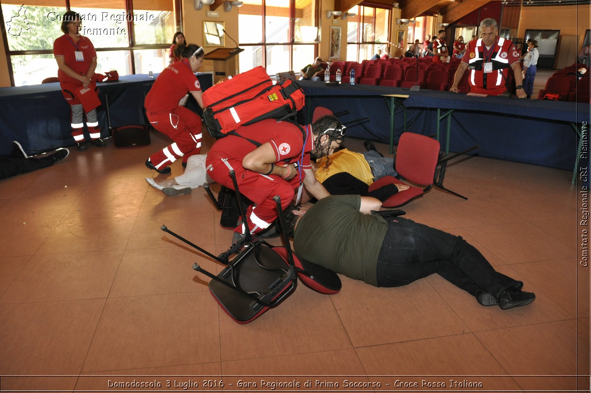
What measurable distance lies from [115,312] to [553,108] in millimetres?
4277

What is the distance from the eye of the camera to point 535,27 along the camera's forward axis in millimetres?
19781

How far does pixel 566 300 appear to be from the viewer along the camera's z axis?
8.19 ft

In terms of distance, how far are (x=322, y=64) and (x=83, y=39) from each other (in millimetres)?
6426

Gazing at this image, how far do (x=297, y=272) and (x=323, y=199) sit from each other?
0.44 meters

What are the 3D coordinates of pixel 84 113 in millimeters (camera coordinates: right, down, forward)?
(-3033, -1191, 6133)

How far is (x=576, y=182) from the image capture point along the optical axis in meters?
4.39

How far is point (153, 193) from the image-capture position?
4324mm

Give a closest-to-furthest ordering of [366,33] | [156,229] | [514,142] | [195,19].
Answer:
[156,229] < [514,142] < [195,19] < [366,33]

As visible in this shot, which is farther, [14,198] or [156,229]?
[14,198]

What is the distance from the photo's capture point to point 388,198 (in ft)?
11.9

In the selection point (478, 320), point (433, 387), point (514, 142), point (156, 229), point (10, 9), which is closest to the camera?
point (433, 387)

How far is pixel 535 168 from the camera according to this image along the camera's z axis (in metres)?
4.95

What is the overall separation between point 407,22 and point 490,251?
742 inches

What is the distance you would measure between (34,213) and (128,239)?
1143mm

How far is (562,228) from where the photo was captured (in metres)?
3.42

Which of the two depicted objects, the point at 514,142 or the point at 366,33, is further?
the point at 366,33

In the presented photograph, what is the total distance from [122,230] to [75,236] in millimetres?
348

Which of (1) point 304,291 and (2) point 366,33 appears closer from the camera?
(1) point 304,291

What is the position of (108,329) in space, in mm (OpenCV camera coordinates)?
(-1000, 712, 2281)

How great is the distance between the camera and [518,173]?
15.8ft

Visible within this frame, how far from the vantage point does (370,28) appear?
18.2 m

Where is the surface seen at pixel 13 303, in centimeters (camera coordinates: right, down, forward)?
(-166, 63, 250)
